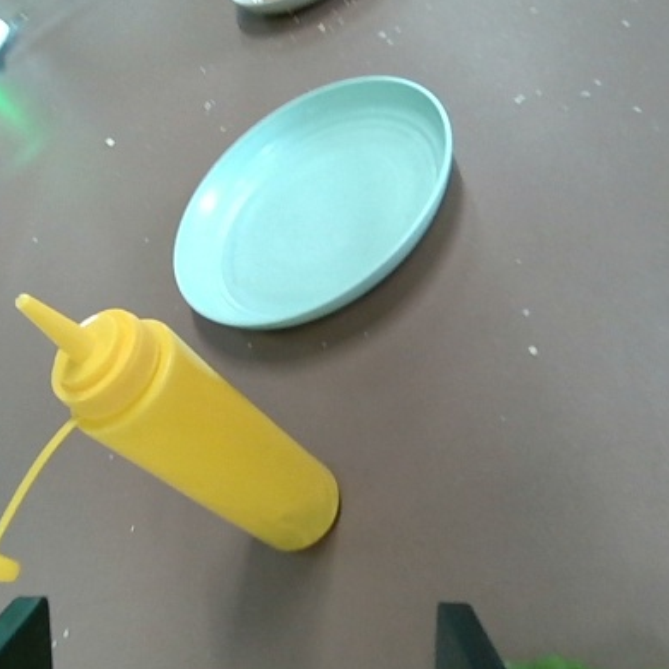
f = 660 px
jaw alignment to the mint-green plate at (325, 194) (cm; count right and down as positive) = +4, -15
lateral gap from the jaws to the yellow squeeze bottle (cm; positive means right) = -4
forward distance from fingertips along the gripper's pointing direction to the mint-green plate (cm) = 30
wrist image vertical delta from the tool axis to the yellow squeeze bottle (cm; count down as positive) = -5
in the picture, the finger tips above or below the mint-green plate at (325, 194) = below
